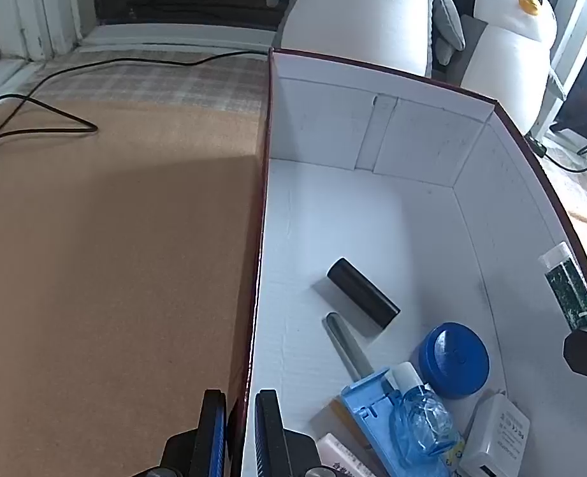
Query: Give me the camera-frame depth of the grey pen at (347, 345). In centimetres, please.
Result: roughly 22.9 centimetres
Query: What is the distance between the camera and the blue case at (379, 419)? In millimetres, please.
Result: roughly 186 millimetres
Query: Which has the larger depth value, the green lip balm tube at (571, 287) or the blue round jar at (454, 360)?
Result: the blue round jar
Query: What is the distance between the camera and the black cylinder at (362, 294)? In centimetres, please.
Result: roughly 24.3 centimetres
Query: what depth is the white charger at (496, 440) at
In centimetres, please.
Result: roughly 17.3 centimetres
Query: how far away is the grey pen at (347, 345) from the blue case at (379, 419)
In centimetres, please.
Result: roughly 5.4 centimetres
